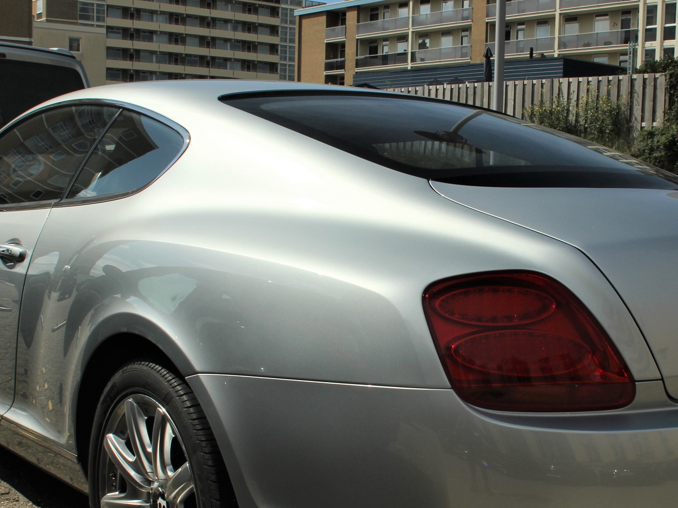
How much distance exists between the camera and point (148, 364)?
2.34 metres

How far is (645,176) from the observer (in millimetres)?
2664

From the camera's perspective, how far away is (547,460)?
5.81 ft

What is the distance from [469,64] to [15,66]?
138 ft

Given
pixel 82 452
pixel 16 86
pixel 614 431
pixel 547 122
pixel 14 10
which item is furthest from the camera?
pixel 14 10

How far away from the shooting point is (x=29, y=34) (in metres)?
59.8

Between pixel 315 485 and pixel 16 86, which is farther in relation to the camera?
pixel 16 86

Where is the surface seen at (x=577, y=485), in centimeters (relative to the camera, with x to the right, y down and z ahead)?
(45, 43, 177)

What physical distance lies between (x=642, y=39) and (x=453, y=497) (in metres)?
83.1

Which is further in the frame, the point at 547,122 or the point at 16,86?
the point at 547,122

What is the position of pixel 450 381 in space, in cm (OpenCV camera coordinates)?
(21, 24, 182)

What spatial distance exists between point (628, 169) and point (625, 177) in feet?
0.49

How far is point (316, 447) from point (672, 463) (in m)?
0.70

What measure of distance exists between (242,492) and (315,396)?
0.93 ft

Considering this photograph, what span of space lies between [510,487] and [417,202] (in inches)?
25.7

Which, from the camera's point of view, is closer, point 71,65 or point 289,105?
point 289,105

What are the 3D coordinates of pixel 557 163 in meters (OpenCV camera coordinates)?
(0.58, -0.24, 2.57)

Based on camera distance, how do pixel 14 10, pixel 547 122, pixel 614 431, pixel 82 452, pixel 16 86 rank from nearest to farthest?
pixel 614 431 → pixel 82 452 → pixel 16 86 → pixel 547 122 → pixel 14 10

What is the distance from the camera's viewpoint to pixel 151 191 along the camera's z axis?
2.61m

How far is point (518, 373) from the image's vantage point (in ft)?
6.00

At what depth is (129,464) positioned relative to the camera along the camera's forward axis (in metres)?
2.45

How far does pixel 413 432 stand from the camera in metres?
1.84

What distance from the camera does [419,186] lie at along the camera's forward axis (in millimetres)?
2184
